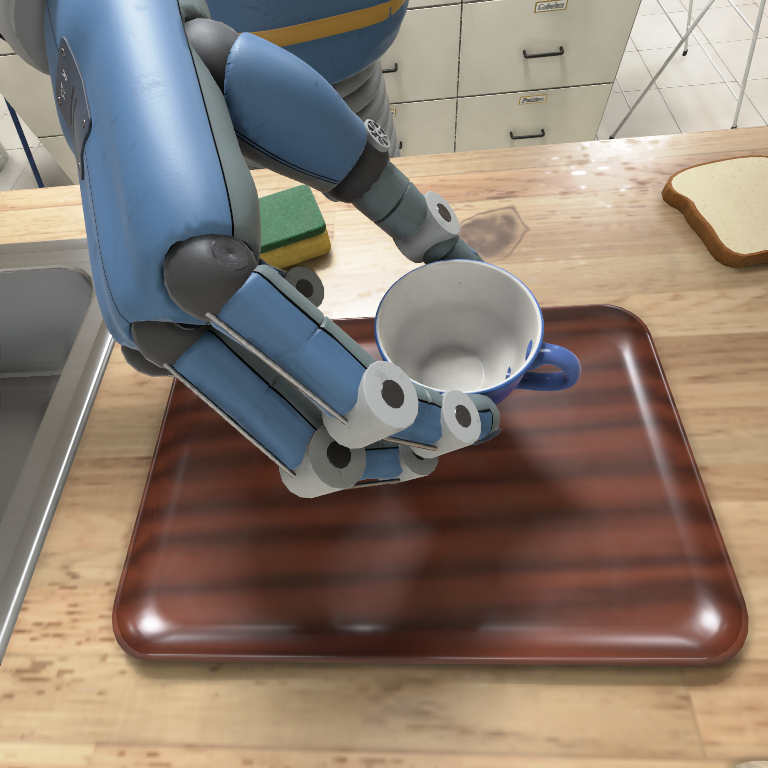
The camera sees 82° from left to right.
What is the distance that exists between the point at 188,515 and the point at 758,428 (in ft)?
1.278

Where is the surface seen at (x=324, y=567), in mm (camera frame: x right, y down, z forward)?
(-37, 115, 276)

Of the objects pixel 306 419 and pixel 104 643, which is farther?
pixel 104 643

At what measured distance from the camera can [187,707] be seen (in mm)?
250

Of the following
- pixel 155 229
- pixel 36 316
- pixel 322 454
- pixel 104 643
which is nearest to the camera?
pixel 155 229

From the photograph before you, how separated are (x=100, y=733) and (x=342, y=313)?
1.027 ft

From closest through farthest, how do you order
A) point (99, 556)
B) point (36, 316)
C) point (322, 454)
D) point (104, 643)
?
1. point (322, 454)
2. point (104, 643)
3. point (99, 556)
4. point (36, 316)

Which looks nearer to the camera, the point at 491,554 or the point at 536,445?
the point at 491,554

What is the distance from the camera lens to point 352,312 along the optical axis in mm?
376

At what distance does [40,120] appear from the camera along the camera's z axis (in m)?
1.543

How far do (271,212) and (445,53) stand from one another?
1326mm

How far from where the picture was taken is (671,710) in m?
0.230

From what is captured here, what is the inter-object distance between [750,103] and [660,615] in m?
2.519

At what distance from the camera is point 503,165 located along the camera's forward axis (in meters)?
0.448

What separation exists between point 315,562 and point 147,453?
15.6 centimetres

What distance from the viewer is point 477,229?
1.338ft

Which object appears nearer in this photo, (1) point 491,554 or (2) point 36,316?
(1) point 491,554

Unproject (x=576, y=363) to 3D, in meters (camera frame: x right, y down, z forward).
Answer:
(0.098, -0.010, 0.224)

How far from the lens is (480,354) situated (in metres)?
0.282

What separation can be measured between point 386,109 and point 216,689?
37.24 inches

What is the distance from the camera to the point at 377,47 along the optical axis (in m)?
0.677

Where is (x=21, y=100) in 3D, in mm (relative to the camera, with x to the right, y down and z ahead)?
(-1222, -956, 1485)

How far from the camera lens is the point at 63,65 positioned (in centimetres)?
17.0
